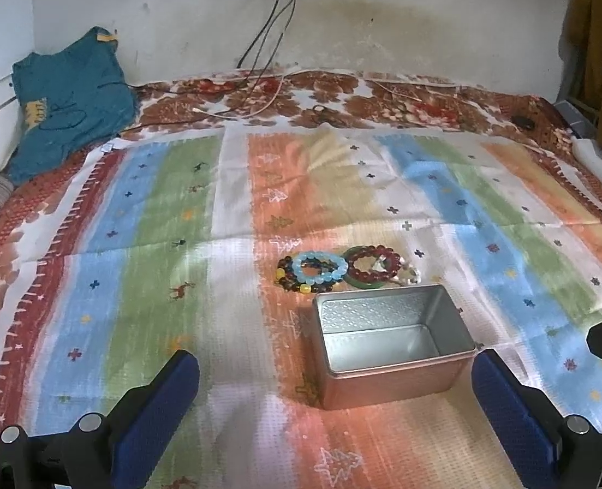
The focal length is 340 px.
| point <521, 56> distance from the metal tin near <393, 381> (cm) | 139 |
| nearer the camera, point <186, 88> or the metal tin near <393, 381> | metal tin near <393, 381> |
| point <353, 37> depth (cm) | 97 |
| line length point <500, 131> to point <353, 37> (cm) | 58 |
| measured depth of point <194, 114> (cm) | 85 |
| depth to point <521, 56> (cm) | 98 |
| camera depth of point <517, 24> (cm) | 89 |
